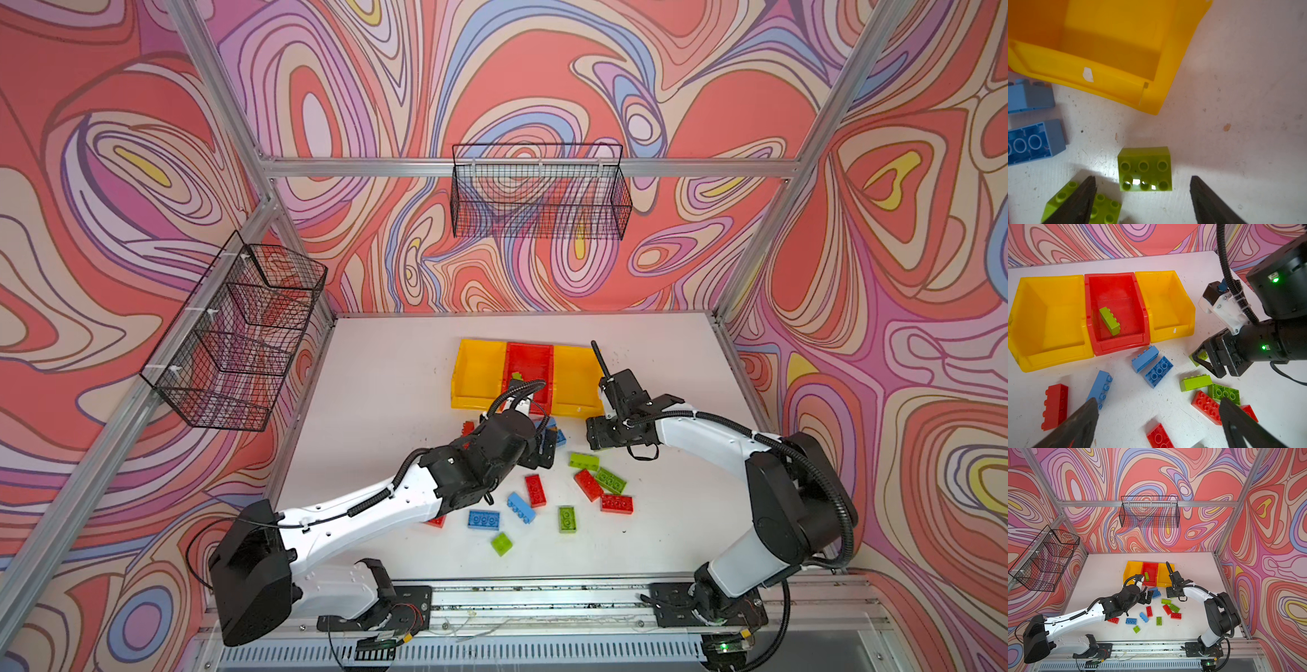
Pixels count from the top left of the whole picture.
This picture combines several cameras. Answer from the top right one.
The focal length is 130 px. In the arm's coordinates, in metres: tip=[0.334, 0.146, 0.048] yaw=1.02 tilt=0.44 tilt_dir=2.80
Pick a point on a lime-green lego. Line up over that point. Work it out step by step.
Lime-green lego: pixel (1144, 168)
Going straight down, the gripper lands at: (1141, 170)
Offset right in the image ≈ 0.003 m
Offset up in the image ≈ 0.002 m
Image right, in the arm's axes = (cos(yaw), sin(yaw)) = (cos(1.02), sin(1.02)) = (0.523, 0.852)
Image up, in the arm's axes = (-sin(yaw), cos(yaw)) = (-0.852, 0.523)
Move = offset right × image right + offset up × image up = 0.003 × (0.523, 0.852) + 0.002 × (-0.852, 0.523) = (0.000, 0.004) m
Goal = tip + move = (0.334, 0.146) + (0.000, 0.004) = (0.334, 0.150) m
Length of the move = √(0.000² + 0.004²) = 0.004 m
Already lined up (within 0.02 m)? 0.004 < 0.02, so yes
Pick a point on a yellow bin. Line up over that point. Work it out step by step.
Yellow bin: pixel (1093, 77)
Going straight down, the gripper lands at: (1141, 170)
Offset right in the image ≈ -0.032 m
Offset up in the image ≈ 0.073 m
Image right, in the arm's axes = (cos(yaw), sin(yaw)) = (cos(1.02), sin(1.02)) = (0.523, 0.852)
Image up, in the arm's axes = (-sin(yaw), cos(yaw)) = (-0.852, 0.523)
Move = offset right × image right + offset up × image up = -0.032 × (0.523, 0.852) + 0.073 × (-0.852, 0.523) = (-0.079, 0.011) m
Goal = tip + move = (0.334, 0.146) + (-0.079, 0.011) = (0.255, 0.157) m
Length of the move = √((-0.079)² + 0.011²) = 0.080 m
Already lined up (within 0.02 m)? 0.080 ≥ 0.02, so no
